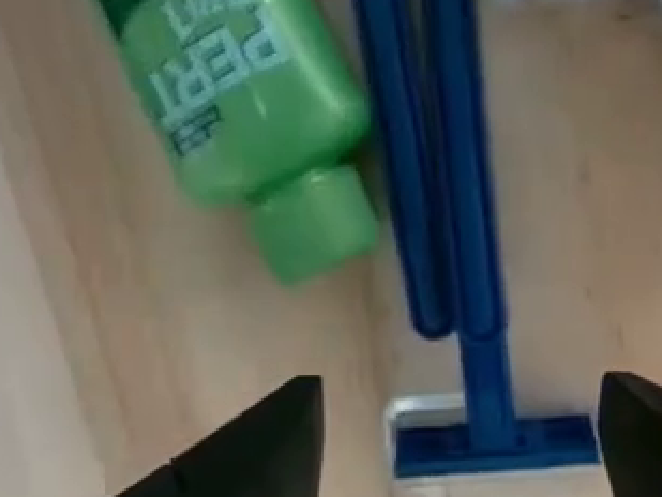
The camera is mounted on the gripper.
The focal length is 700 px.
In camera coordinates, pixel (234, 26) has a depth of 12.2 centimeters.
The real-world distance between pixel (508, 461) and pixel (234, 26) is approximately 9.7 centimeters.
Measured from the camera, pixel (65, 142) is 15.7 centimeters away.
From where the picture was taken, pixel (624, 155) is about 13.2 centimeters away.
The depth of pixel (508, 461) is 13.7 centimeters.
Pixel (412, 442) has a depth from the camera of 14.5 centimeters.
The distance between the lens and pixel (478, 61) is 13.0 centimeters.
